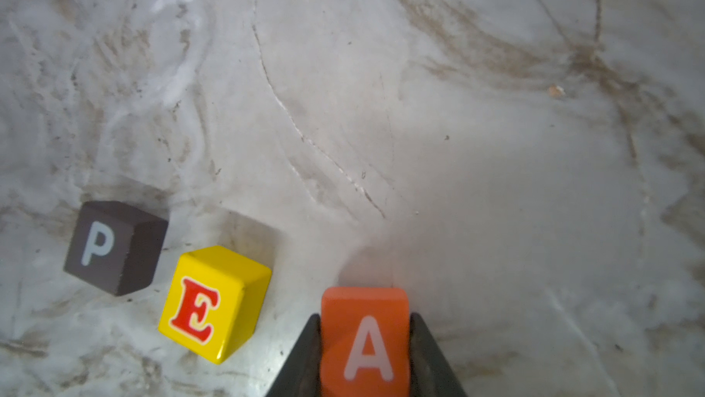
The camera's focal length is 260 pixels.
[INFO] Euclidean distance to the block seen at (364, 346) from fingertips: 1.1cm
